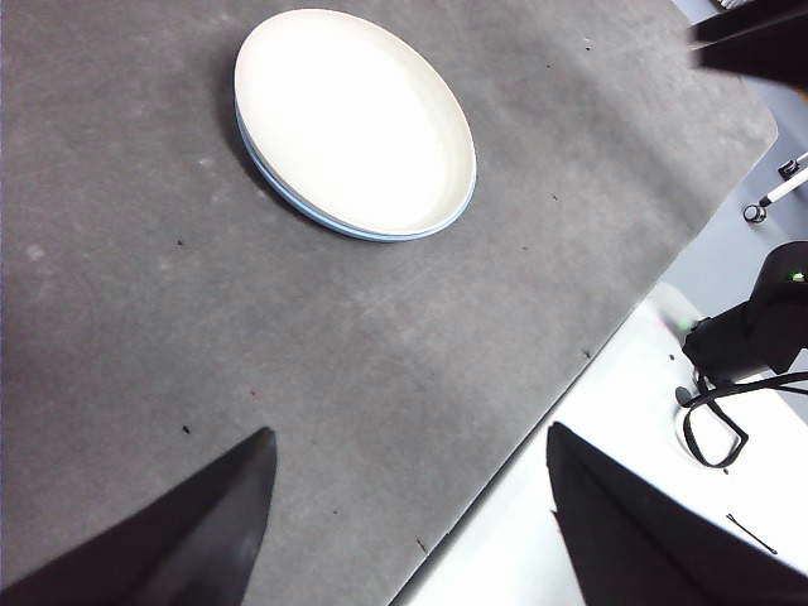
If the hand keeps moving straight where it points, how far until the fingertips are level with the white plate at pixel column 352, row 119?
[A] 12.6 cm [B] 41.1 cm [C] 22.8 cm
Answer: B
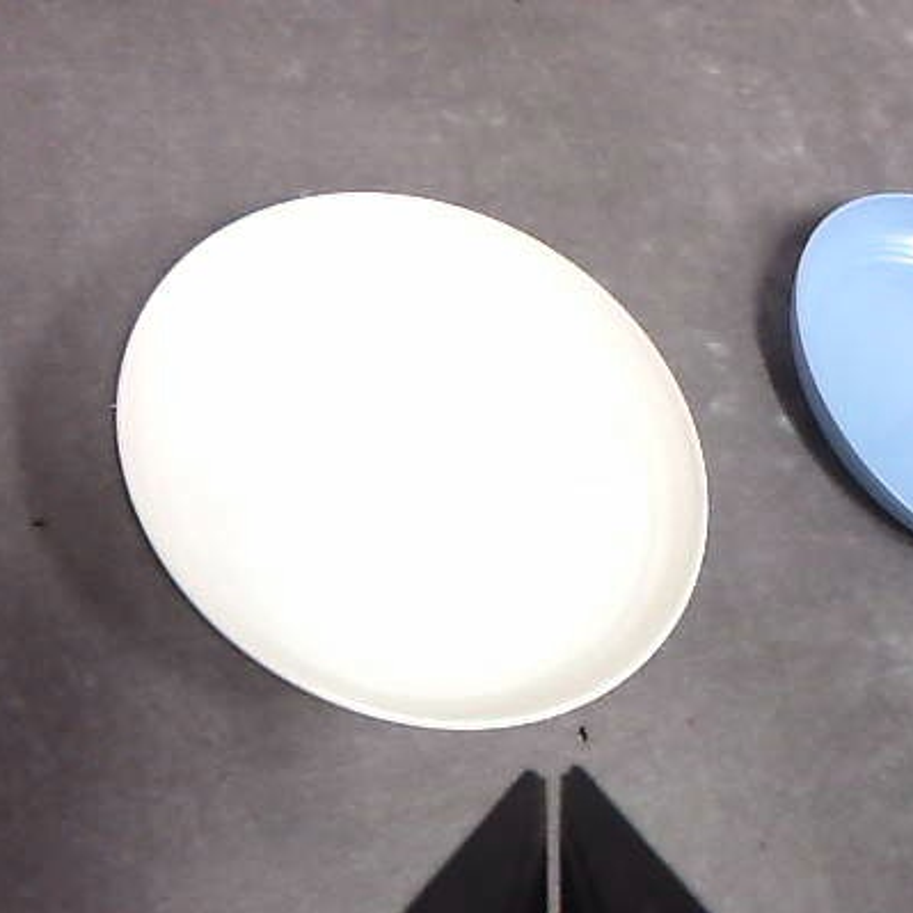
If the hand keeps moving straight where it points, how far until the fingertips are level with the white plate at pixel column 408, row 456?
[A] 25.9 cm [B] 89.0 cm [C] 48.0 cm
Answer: A
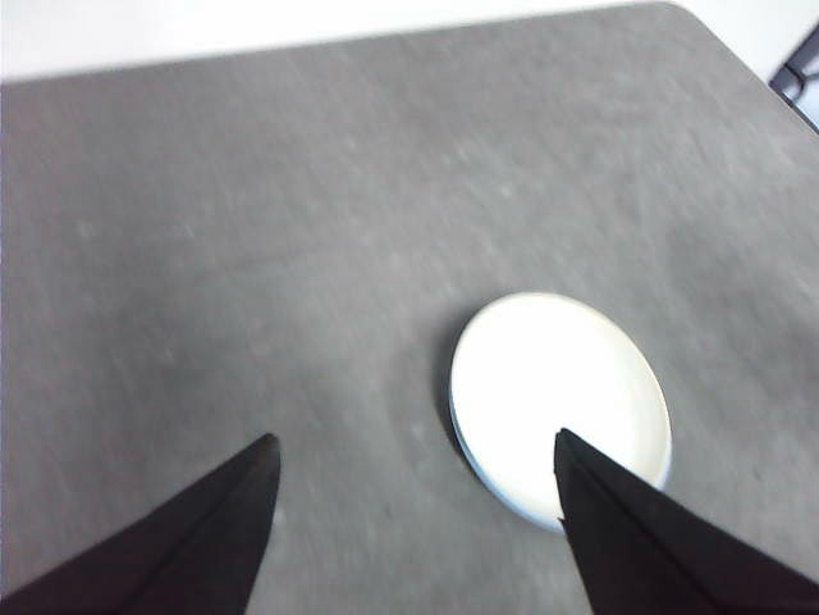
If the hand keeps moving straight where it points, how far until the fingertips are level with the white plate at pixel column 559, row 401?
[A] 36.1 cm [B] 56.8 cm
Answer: A
